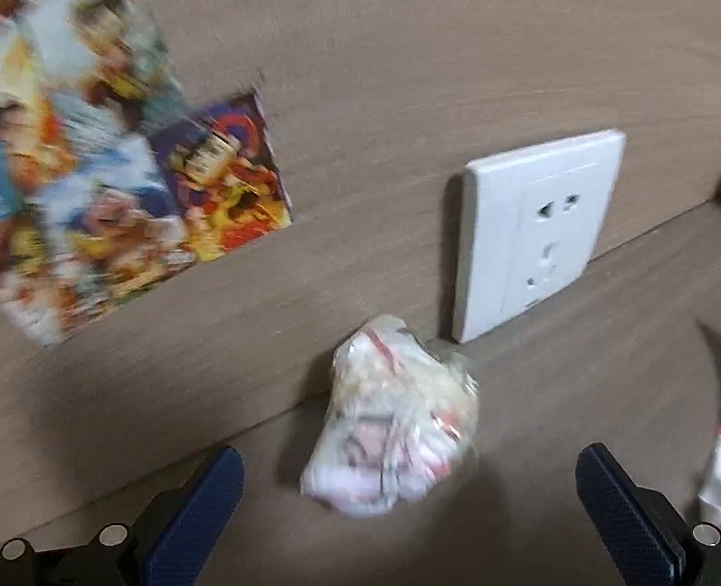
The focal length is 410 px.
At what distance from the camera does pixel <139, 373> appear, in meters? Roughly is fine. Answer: ~0.12 meters
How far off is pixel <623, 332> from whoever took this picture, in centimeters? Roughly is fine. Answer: ~17 centimeters
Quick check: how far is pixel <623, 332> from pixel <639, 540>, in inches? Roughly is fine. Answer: ~5 inches
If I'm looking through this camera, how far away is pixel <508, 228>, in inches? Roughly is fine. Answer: ~5 inches
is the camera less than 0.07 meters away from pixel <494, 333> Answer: no
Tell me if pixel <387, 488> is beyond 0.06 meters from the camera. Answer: yes
